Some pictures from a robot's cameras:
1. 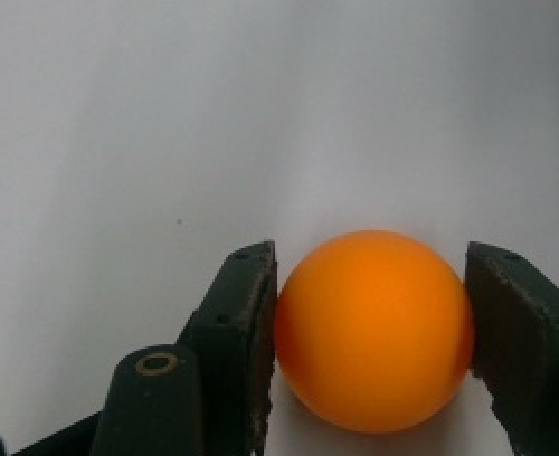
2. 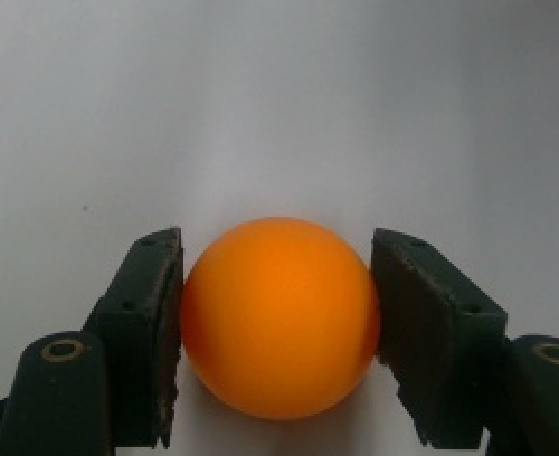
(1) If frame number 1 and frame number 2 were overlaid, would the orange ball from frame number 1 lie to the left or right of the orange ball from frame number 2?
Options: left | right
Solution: right
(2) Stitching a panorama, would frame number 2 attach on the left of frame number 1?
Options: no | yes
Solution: no
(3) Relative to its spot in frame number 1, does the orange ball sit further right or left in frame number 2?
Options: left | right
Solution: left
